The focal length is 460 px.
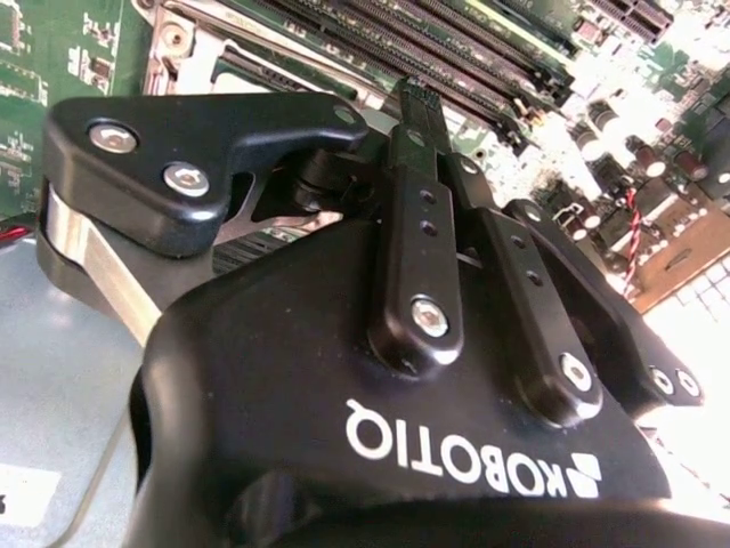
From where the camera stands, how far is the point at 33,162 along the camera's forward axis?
0.183 meters

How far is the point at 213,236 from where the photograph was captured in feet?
0.249

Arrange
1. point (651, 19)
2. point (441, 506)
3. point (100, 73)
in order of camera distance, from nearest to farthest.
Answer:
1. point (441, 506)
2. point (651, 19)
3. point (100, 73)

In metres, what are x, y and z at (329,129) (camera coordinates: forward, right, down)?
(0.103, -0.008, -0.033)

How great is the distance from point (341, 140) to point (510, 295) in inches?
2.09

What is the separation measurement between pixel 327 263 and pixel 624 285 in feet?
0.508

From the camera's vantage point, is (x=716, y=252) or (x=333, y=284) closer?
(x=333, y=284)

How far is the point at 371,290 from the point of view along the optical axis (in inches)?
2.86

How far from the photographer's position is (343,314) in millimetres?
67

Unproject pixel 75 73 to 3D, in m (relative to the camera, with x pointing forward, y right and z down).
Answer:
(0.159, -0.102, -0.071)

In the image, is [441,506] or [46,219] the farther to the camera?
[46,219]

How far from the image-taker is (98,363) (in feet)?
0.593

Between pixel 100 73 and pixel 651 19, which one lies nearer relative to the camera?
pixel 651 19

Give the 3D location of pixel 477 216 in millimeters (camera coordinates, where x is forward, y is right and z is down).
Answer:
(98, 24, -12)

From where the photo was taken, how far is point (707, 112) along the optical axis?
16.2 cm

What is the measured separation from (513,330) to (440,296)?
15mm

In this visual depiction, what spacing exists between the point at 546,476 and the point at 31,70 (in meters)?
0.199

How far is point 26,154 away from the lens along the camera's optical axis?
0.180 meters

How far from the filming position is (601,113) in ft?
0.531

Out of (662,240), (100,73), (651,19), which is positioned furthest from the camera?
(662,240)

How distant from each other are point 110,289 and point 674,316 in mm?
188

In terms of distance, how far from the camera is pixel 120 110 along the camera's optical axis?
3.03 inches

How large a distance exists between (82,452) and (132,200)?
133 millimetres
